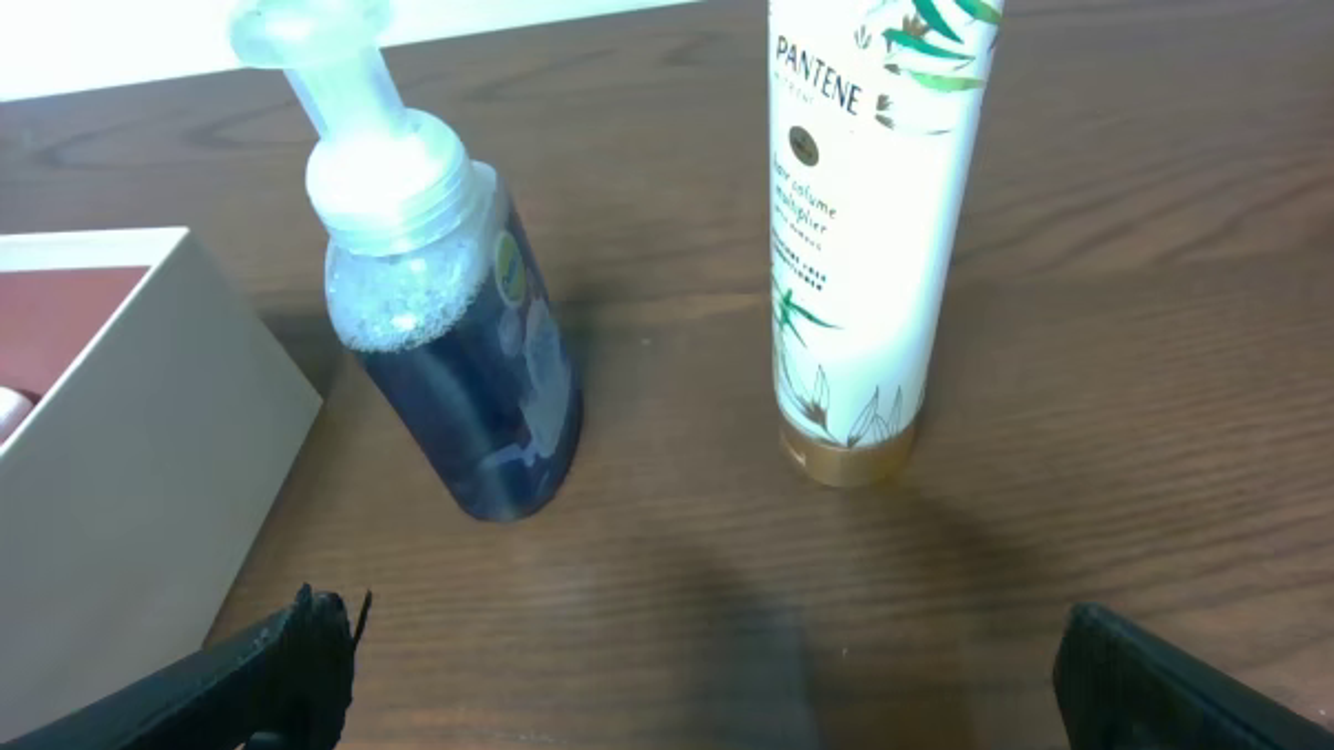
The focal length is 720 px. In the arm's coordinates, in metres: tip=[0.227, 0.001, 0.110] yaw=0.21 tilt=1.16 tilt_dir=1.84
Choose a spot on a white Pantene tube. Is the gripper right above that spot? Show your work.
White Pantene tube: at (881, 63)
Spot straight below the gripper: below the image
Error right in the image ≈ 0.039 m
Error up in the image ≈ 0.102 m
Image right, in the arm's axes = (cos(yaw), sin(yaw)) = (cos(0.21), sin(0.21)) = (0.978, 0.208)
Image up, in the arm's axes = (-sin(yaw), cos(yaw)) = (-0.208, 0.978)
Move = error right · image right + error up · image up = 0.039 · (0.978, 0.208) + 0.102 · (-0.208, 0.978) = (0.017, 0.108) m
New position = tip + move = (0.227, 0.001) + (0.017, 0.108) = (0.244, 0.109) m
Distance to move = √(0.017² + 0.108²) = 0.109 m
Lined up (within 0.02 m)? 0.109 ≥ 0.02, so no
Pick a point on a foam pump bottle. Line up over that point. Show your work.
Foam pump bottle: at (434, 288)
Spot straight below the gripper: below the image
Error right in the image ≈ -0.074 m
Error up in the image ≈ 0.109 m
Image right, in the arm's axes = (cos(yaw), sin(yaw)) = (cos(0.21), sin(0.21)) = (0.978, 0.208)
Image up, in the arm's axes = (-sin(yaw), cos(yaw)) = (-0.208, 0.978)
Move = error right · image right + error up · image up = -0.074 · (0.978, 0.208) + 0.109 · (-0.208, 0.978) = (-0.095, 0.091) m
New position = tip + move = (0.227, 0.001) + (-0.095, 0.091) = (0.132, 0.092) m
Distance to move = √((-0.095)² + 0.091²) = 0.132 m
Lined up before the move (within 0.02 m)? 0.132 ≥ 0.02, so no
